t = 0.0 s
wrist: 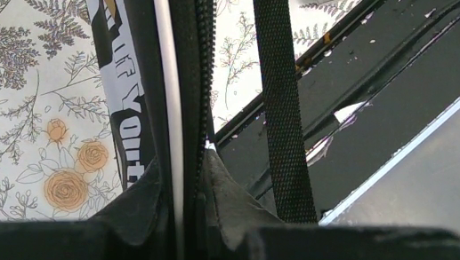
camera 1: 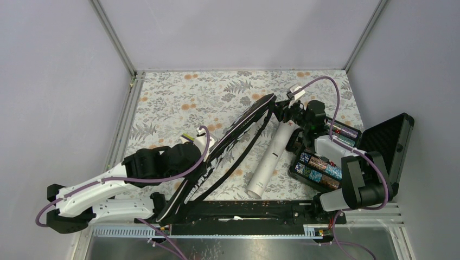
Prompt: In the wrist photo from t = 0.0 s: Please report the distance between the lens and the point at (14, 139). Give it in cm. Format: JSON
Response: {"answer_cm": 32.4}

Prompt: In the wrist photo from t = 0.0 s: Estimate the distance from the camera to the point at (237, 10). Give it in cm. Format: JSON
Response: {"answer_cm": 33.4}

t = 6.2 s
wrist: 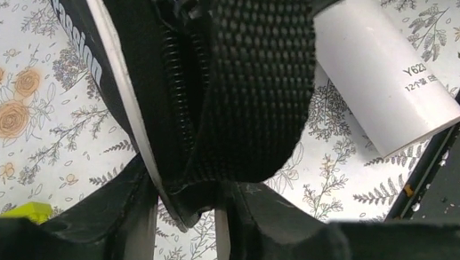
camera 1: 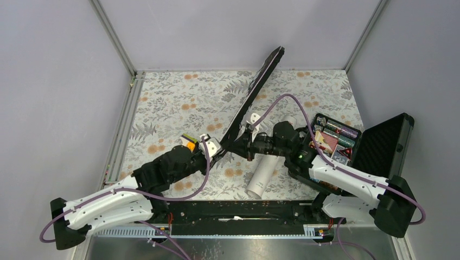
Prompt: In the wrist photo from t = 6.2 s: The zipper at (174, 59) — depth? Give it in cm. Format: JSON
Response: {"answer_cm": 10.0}

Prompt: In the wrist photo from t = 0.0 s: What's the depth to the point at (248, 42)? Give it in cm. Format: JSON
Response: {"answer_cm": 34.1}

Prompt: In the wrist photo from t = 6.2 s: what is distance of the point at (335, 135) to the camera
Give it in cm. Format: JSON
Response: {"answer_cm": 34.1}

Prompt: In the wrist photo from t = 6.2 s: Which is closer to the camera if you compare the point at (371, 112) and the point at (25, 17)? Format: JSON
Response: {"answer": "point at (371, 112)"}

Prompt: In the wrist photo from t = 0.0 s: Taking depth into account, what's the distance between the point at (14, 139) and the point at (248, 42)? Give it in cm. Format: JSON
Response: {"answer_cm": 22.5}

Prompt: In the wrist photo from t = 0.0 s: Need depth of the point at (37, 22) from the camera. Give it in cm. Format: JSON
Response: {"answer_cm": 30.8}

